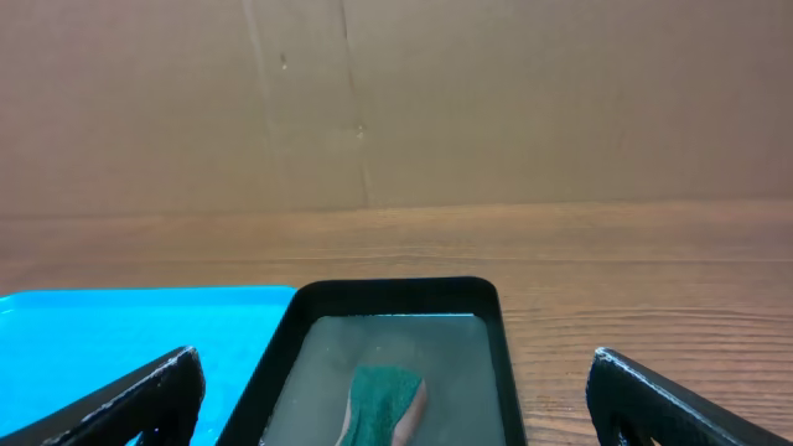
Prompt: how to center the jaws on the sponge? left or right, up or down, how much
Report lengths in cm.
Response: 0.5 left; 15.9 down

Prompt: How far does the hand have to reach forward to get level with the sponge (cm)? Number only.
Response: 13.0

